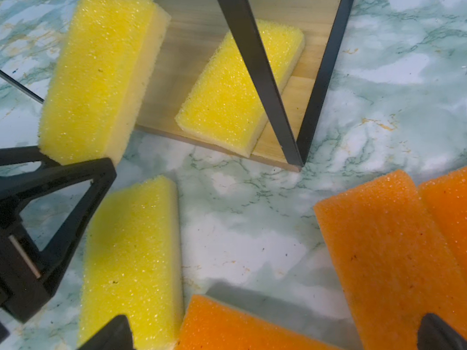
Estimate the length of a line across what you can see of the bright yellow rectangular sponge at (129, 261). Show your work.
Actual size ≈ 7.6 cm
Edge pixels: (84, 258), (180, 265)
Apparent size = √((180 - 84)² + (265 - 258)²) = 96 px
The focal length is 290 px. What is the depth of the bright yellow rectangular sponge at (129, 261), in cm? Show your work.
Depth = focal length × actual size / apparent size = 290 × 7.6 / 96 = 23.0 cm
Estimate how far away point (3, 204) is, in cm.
13.7
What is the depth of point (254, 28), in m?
0.11
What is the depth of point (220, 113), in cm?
23.8
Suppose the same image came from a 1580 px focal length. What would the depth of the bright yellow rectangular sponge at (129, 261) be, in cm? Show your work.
Depth = focal length × actual size / apparent size = 1580 × 7.6 / 96 = 125.1 cm
